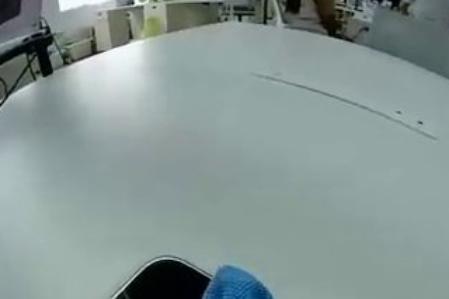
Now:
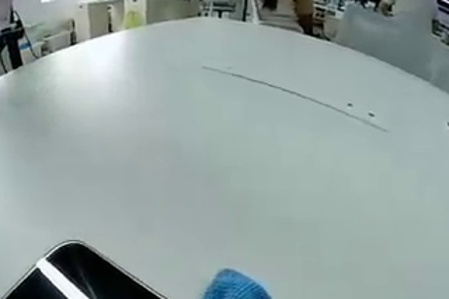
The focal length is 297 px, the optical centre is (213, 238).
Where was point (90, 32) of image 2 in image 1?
[110, 40]
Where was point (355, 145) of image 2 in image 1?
[395, 148]
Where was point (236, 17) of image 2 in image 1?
[257, 21]
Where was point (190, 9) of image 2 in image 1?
[209, 13]
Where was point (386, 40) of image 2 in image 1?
[409, 39]
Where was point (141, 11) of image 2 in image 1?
[161, 17]
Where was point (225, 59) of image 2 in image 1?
[258, 64]
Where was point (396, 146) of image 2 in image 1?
[432, 148]
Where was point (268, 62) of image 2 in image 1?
[301, 66]
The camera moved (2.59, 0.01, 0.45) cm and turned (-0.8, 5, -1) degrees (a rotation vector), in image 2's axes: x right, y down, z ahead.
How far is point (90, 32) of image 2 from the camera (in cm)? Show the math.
Match in image 1: (110, 40)
Lens distortion: too large to triangulate
Depth by eye ~ 343.7 cm
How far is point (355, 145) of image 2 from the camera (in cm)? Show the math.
Match in image 1: (395, 148)
Lens distortion: too large to triangulate
Depth by eye ~ 28.5 cm
